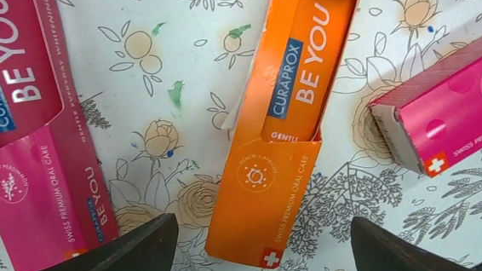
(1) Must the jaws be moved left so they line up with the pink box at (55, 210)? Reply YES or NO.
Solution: YES
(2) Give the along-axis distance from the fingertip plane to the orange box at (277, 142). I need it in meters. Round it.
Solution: 0.02
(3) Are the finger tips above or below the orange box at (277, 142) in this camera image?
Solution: below
